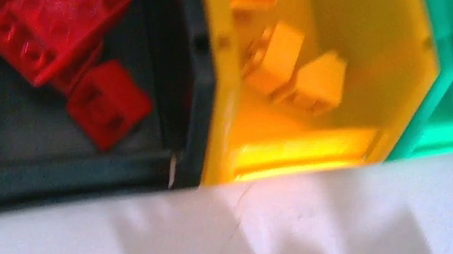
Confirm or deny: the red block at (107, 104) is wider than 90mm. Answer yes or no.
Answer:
no
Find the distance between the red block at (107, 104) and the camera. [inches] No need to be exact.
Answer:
7in
